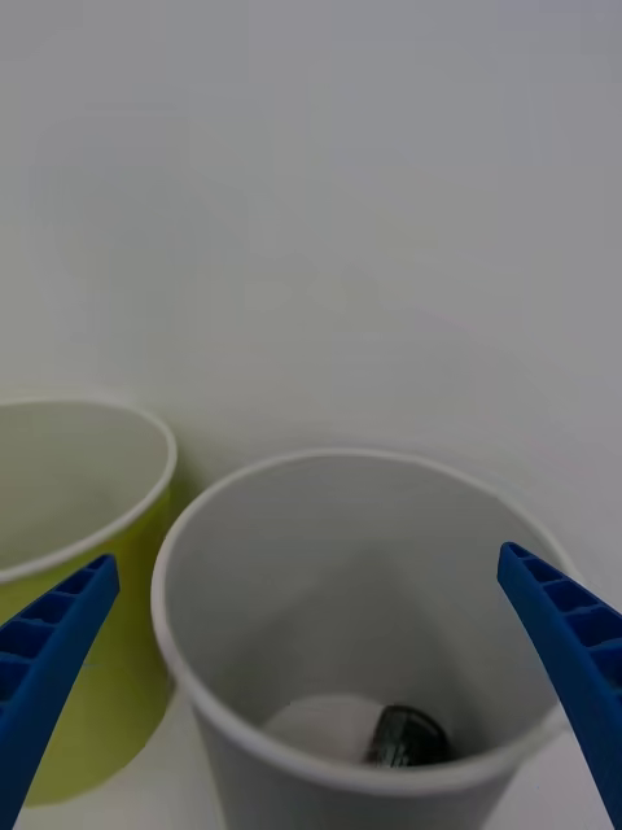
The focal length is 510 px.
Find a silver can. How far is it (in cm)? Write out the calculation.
Position in the image: (406, 737)
Edge pixels: (373, 734), (449, 741)
Size in the image = √((449 - 373)² + (741 - 734)²) = 76 px
True size ≈ 5.5 cm
Depth = focal length · true size / size in the image = 510 · 5.5 / 76 = 36.9 cm
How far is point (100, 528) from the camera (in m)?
0.432
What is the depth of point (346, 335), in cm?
32.5
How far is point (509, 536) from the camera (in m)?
0.296
